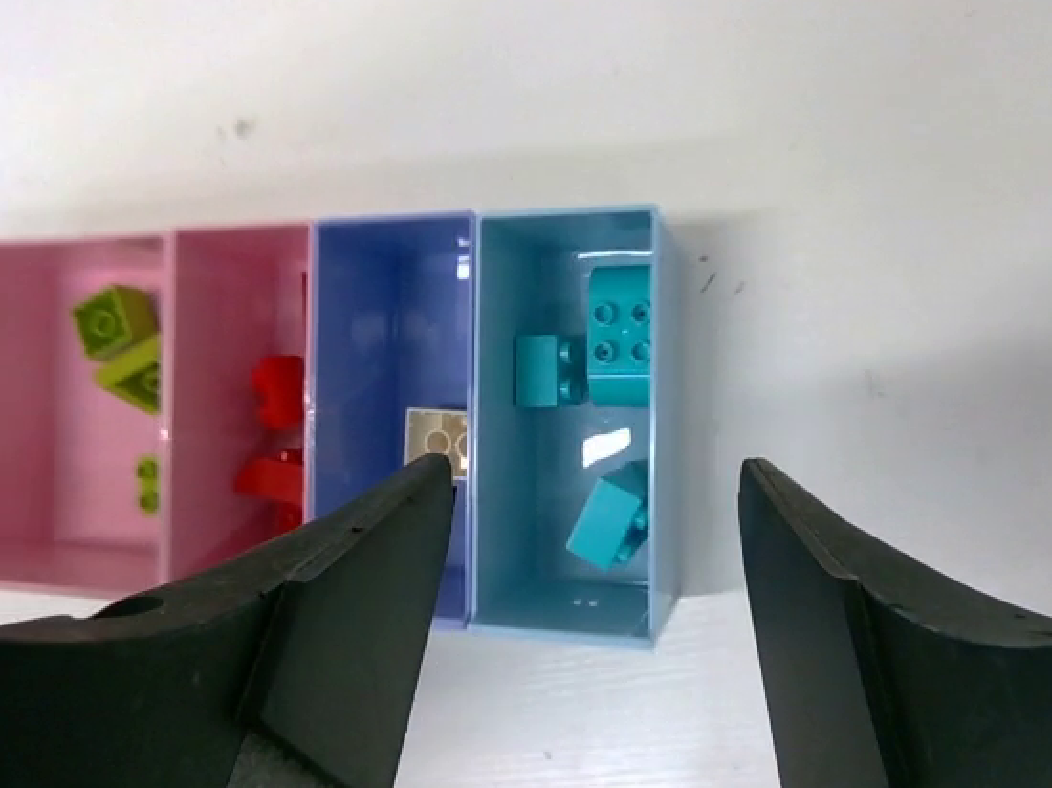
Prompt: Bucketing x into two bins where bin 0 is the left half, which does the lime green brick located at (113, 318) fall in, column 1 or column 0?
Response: column 0

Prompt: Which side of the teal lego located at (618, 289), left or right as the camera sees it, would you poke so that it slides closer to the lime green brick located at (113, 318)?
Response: right

